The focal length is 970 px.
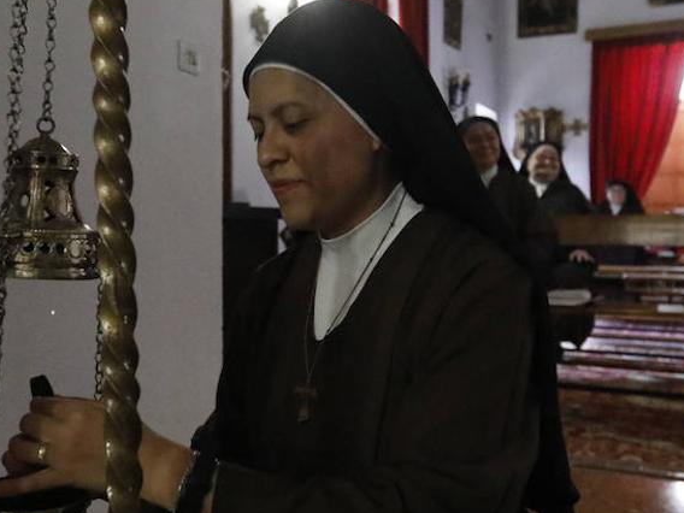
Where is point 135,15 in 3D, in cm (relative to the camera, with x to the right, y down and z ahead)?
(-62, -72, 291)

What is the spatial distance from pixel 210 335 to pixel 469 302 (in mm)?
2425

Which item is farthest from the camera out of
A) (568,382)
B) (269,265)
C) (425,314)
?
(568,382)

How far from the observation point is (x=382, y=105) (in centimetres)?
120

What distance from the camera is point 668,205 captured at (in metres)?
12.2

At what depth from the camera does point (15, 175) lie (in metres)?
1.33

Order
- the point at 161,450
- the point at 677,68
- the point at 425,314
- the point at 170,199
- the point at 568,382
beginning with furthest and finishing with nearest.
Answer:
the point at 677,68 → the point at 568,382 → the point at 170,199 → the point at 425,314 → the point at 161,450

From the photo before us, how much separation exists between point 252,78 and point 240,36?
3700 millimetres

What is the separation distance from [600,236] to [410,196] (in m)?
4.81

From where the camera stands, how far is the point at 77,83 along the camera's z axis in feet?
8.78

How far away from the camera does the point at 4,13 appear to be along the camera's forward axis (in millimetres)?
2381

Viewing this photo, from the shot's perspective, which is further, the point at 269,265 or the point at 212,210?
the point at 212,210

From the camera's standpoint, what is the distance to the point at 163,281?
123 inches

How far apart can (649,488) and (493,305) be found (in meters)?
2.89

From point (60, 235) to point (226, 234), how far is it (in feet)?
8.75

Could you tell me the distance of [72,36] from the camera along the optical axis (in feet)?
8.78

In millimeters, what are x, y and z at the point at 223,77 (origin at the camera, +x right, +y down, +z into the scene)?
(-461, -680, 3735)

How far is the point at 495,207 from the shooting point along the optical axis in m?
1.30

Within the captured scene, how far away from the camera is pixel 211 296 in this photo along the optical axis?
11.3 ft

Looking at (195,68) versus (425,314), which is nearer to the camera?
(425,314)

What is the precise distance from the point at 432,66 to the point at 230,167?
4.53 meters

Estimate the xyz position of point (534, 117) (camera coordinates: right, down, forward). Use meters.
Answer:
(2.15, -1.57, 11.79)

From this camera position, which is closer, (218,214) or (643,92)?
(218,214)
